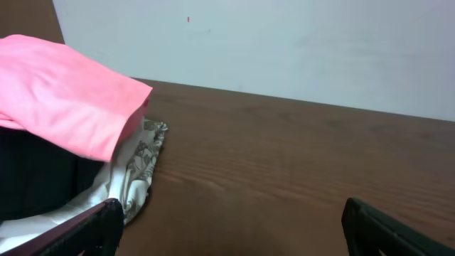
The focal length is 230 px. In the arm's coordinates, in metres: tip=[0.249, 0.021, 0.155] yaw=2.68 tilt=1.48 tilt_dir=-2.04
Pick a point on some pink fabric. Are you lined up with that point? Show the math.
Pink fabric: at (70, 100)
Where the gripper would land, going straight down: below the picture
Gap right in the picture ≈ -0.154 m
Gap up in the picture ≈ 0.139 m
Picture right, in the arm's axes = (cos(yaw), sin(yaw)) = (cos(2.68), sin(2.68)) = (-0.895, 0.445)
Picture up, in the arm's axes = (-sin(yaw), cos(yaw)) = (-0.445, -0.895)
Move = gap right * picture right + gap up * picture up = -0.154 * (-0.895, 0.445) + 0.139 * (-0.445, -0.895) = (0.076, -0.193) m
Target = tip + move = (0.249, 0.021) + (0.076, -0.193) = (0.325, -0.172) m
Length of the move = sqrt(0.076^2 + (-0.193)^2) = 0.207 m
Lined up (within 0.02 m)? 0.207 >= 0.02, so no
